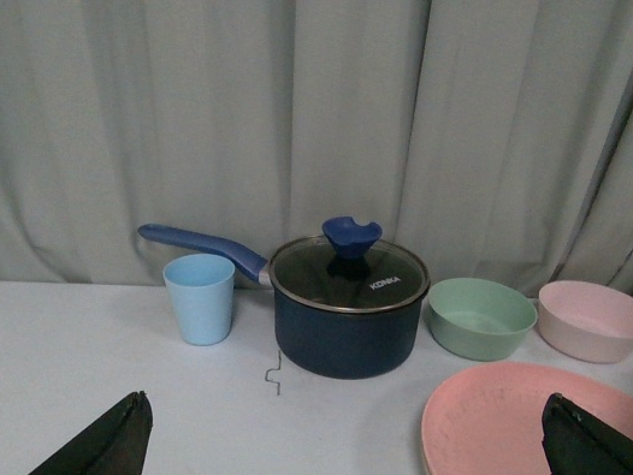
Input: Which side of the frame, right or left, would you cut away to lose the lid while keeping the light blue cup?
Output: right
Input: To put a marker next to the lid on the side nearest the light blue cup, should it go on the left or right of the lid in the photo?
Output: left
